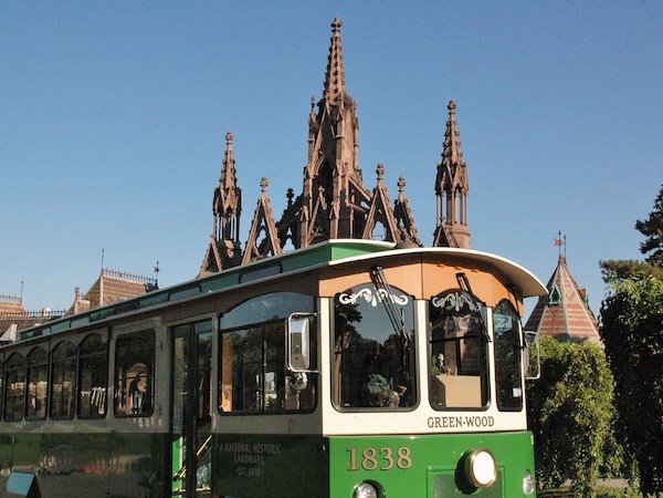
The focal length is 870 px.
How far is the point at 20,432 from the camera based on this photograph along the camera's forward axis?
44.0ft

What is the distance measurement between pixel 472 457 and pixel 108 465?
4.88m

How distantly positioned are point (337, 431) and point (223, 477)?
5.26 feet

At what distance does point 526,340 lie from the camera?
334 inches

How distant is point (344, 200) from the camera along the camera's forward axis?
143 ft

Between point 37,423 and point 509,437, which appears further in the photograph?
point 37,423

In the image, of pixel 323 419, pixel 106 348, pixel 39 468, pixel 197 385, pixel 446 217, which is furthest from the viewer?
pixel 446 217

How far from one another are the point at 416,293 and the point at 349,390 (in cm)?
105

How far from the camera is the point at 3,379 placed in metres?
14.5

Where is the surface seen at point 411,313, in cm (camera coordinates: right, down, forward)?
(69, 56, 746)

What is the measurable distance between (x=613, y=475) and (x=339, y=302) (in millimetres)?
13049

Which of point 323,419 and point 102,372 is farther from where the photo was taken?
point 102,372

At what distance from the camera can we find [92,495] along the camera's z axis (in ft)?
34.9

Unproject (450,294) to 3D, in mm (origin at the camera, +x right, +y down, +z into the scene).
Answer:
(1063, 410, 7754)

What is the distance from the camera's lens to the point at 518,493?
777 centimetres

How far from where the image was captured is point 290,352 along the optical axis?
6.81 m

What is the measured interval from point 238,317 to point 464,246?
34217mm

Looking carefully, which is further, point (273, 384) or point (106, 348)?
point (106, 348)

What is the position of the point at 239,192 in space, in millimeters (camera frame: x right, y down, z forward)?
(-5155, -3179, 48406)

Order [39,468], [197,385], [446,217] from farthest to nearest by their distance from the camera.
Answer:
1. [446,217]
2. [39,468]
3. [197,385]

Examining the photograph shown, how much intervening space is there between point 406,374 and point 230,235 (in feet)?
133

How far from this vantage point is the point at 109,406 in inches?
408

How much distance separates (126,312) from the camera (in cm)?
1033
